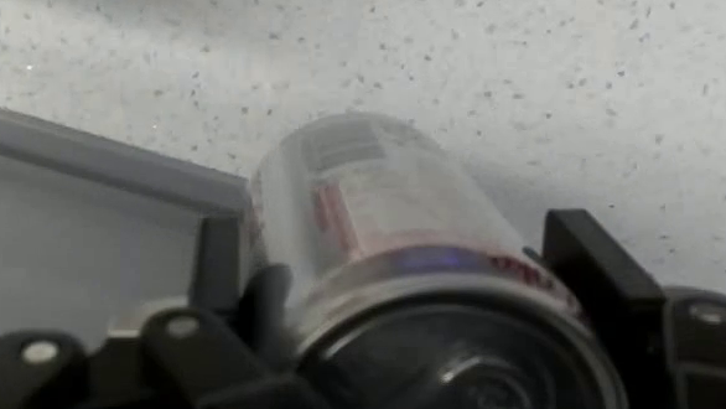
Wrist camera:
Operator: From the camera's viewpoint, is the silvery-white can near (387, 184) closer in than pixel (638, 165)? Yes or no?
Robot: Yes
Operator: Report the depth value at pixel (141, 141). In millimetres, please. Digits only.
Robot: 308
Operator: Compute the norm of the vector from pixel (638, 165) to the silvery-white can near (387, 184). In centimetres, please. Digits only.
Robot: 19.8
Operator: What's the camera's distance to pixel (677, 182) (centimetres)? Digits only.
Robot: 34.3
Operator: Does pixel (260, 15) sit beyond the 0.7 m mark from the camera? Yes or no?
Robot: No
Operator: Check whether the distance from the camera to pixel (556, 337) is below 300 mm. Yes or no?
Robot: Yes
